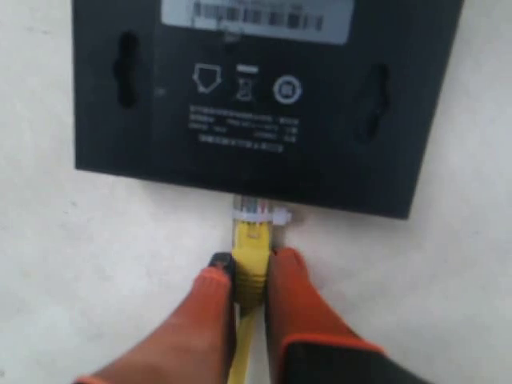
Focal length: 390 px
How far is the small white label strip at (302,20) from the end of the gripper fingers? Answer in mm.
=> Looks like 75 millimetres.
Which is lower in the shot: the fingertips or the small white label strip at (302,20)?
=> In the shot, the fingertips appear lower than the small white label strip at (302,20).
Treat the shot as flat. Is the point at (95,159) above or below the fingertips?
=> The point at (95,159) appears above the fingertips in the shot.
